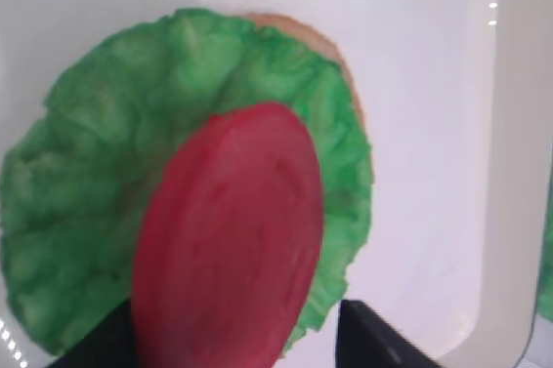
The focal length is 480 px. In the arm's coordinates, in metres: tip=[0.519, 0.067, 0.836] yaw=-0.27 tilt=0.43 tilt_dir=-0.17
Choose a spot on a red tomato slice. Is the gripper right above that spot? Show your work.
Red tomato slice: at (232, 254)
Where the gripper would land: (245, 317)
Error right in the picture ≈ -0.004 m
Error up in the picture ≈ 0.020 m
Picture right, in the arm's axes = (cos(yaw), sin(yaw)) = (cos(-0.27), sin(-0.27)) = (0.964, -0.267)
Picture up, in the arm's axes = (-sin(yaw), cos(yaw)) = (0.267, 0.964)
Move = error right · picture right + error up · picture up = -0.004 · (0.964, -0.267) + 0.020 · (0.267, 0.964) = (0.001, 0.020) m
New position = tip + move = (0.519, 0.067) + (0.001, 0.020) = (0.520, 0.087) m
Distance to move = √(0.001² + 0.020²) = 0.02002 m
Lined up (within 0.02 m)? 0.02002 ≥ 0.02, so no
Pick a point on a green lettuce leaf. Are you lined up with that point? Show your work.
Green lettuce leaf: at (84, 190)
Where the gripper would land: (245, 317)
Error right in the picture ≈ -0.032 m
Error up in the picture ≈ 0.030 m
Picture right, in the arm's axes = (cos(yaw), sin(yaw)) = (cos(-0.27), sin(-0.27)) = (0.964, -0.267)
Picture up, in the arm's axes = (-sin(yaw), cos(yaw)) = (0.267, 0.964)
Move = error right · picture right + error up · picture up = -0.032 · (0.964, -0.267) + 0.030 · (0.267, 0.964) = (-0.023, 0.037) m
New position = tip + move = (0.519, 0.067) + (-0.023, 0.037) = (0.496, 0.104) m
Distance to move = √((-0.023)² + 0.037²) = 0.044 m
Lined up (within 0.02 m)? 0.044 ≥ 0.02, so no
